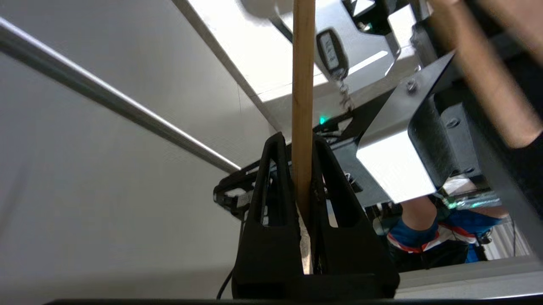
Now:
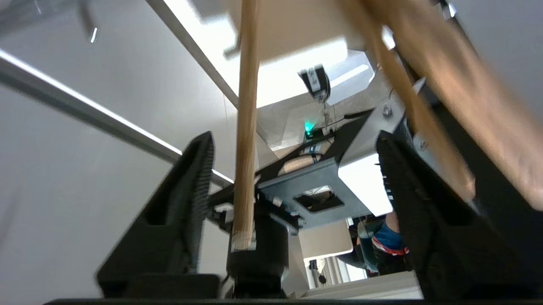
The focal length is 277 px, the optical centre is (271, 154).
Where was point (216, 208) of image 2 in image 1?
[227, 194]
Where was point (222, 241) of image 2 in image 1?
[235, 233]
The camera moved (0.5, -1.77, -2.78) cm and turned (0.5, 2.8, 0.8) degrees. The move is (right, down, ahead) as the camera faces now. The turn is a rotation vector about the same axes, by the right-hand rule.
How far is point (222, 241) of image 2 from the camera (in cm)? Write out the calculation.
Same point in image 1: (235, 233)
Lens distortion: small
Corrected for the turn = (235, 233) rotated by (-0.5, -2.8, -0.8) degrees = (222, 237)
Parallax in y = 237 - 241 = -4 px, too small to triangulate
Depth: about 61.0 cm
